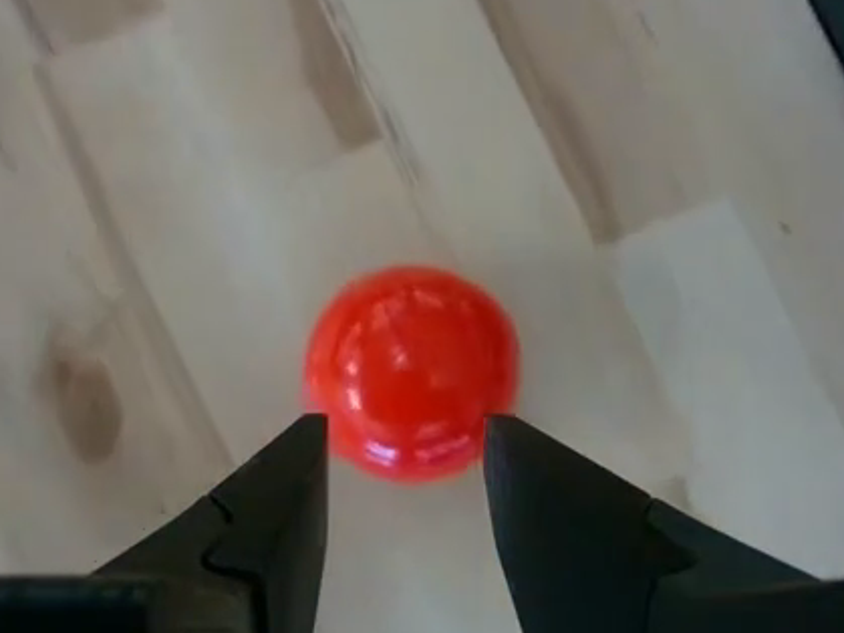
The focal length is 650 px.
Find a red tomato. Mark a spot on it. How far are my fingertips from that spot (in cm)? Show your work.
Where the fingertips would meet: at (420, 450), depth ~ 11.0 cm
Red tomato: at (413, 369), depth ~ 13.9 cm
Forward = object depth - fingertip depth = 13.9 - 11.0 = 2.9 cm
Right of the fingertips ~ 0.1 cm
Down from the fingertips ~ -1.2 cm
Straight-line distance = sqrt(forward**2 + right**2 + down**2) = sqrt(2.9**2 + 0.1**2 + (-1.2)**2) = 3.1 cm
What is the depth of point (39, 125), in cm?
18.3
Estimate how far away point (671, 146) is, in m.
0.187
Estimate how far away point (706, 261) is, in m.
0.185
